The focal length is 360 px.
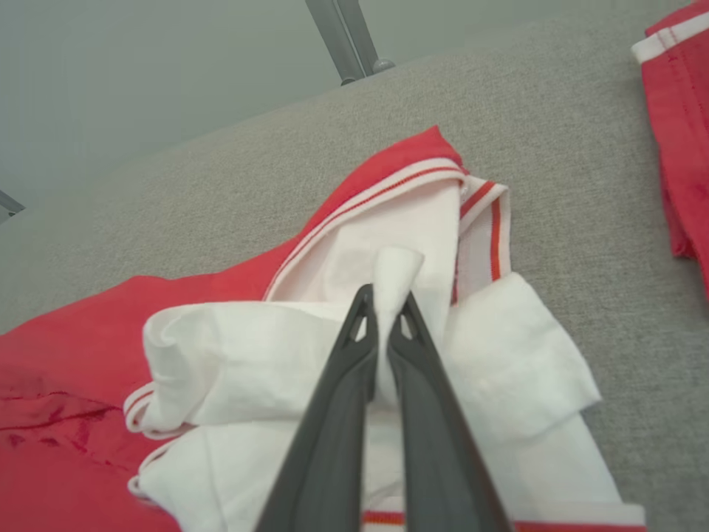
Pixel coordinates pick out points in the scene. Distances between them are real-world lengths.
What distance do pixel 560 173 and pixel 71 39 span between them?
828 millimetres

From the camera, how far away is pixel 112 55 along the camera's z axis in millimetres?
644

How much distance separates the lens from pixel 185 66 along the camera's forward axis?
0.649m

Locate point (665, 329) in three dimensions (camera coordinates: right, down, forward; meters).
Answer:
(0.103, 0.021, 0.115)

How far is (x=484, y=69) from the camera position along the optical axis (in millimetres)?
247

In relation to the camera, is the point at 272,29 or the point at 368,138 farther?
the point at 272,29

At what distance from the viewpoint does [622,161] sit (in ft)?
0.511

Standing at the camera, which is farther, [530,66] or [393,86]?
[393,86]

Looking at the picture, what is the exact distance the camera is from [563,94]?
0.196 metres

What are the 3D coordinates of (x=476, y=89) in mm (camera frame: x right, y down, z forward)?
(79, -114, 231)

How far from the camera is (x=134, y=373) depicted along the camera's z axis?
0.163 metres

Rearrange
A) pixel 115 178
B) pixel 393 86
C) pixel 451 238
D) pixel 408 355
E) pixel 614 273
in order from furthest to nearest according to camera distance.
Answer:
pixel 115 178 → pixel 393 86 → pixel 614 273 → pixel 451 238 → pixel 408 355

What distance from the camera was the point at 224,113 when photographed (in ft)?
2.349

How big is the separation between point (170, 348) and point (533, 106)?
8.31 inches

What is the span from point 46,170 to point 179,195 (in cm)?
86.7

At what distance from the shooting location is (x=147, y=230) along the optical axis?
0.286 metres

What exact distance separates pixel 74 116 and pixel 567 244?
3.130 feet

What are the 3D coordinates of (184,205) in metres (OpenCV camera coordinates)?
(-0.132, -0.047, 0.286)

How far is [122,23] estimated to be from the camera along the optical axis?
0.598 m

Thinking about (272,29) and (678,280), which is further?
(272,29)

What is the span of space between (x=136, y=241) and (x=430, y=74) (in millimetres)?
257

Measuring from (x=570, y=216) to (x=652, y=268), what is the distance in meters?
0.037

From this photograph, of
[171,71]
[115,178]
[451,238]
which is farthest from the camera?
[171,71]
